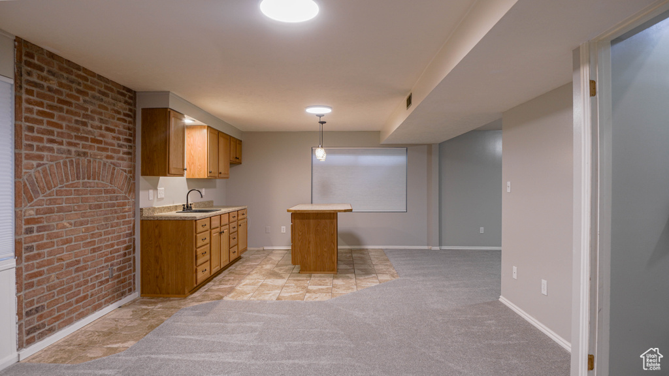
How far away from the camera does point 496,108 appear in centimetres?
330

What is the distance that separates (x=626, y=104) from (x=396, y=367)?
2.04m

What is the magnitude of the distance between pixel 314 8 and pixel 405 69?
4.11 ft

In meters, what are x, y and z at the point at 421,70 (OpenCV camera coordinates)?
(0.77, -1.05, 2.89)

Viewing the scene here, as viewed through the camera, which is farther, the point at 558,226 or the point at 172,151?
the point at 172,151

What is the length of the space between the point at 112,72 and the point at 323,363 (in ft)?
10.2

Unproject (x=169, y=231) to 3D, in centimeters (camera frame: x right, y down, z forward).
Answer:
(-184, 49, 364)

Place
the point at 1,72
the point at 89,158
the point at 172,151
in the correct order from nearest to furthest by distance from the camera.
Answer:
the point at 1,72 → the point at 89,158 → the point at 172,151

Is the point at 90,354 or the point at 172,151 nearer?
the point at 90,354

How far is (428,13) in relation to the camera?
6.31 feet

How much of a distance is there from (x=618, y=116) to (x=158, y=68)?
3.31 m

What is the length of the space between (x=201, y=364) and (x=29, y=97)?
2.29 metres

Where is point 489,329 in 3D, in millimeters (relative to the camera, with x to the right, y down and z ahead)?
(1321, 1209, 2785)

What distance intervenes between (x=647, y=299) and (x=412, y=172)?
4.67m

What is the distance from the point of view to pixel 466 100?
2.99 metres

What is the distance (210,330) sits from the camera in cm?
277

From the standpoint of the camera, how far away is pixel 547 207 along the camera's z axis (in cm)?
269

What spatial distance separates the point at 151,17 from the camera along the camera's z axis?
1.98m

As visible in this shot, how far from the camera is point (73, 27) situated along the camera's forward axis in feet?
6.99

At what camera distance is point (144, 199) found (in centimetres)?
368

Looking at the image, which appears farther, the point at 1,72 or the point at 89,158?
the point at 89,158

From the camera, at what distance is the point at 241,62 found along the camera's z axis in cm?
272

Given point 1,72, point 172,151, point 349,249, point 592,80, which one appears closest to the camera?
point 592,80
